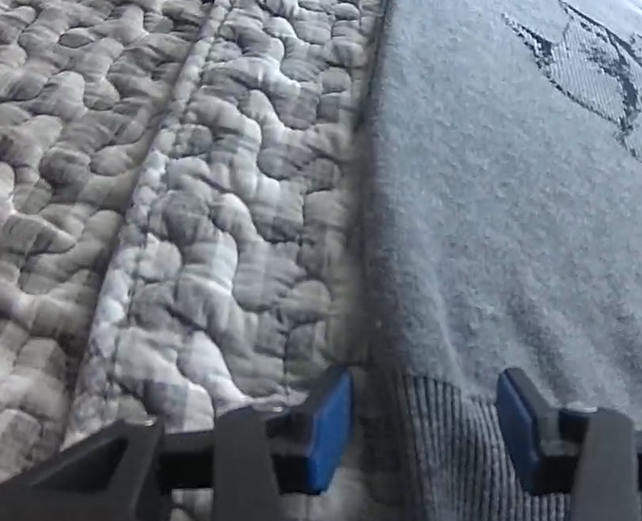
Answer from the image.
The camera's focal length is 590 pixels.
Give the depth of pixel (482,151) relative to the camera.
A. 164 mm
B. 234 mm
B
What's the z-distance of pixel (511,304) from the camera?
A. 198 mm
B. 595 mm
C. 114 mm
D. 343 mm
A
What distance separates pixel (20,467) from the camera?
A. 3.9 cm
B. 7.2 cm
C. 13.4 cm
C
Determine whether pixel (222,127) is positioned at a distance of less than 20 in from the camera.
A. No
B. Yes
B
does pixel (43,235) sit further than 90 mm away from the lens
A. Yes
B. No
A
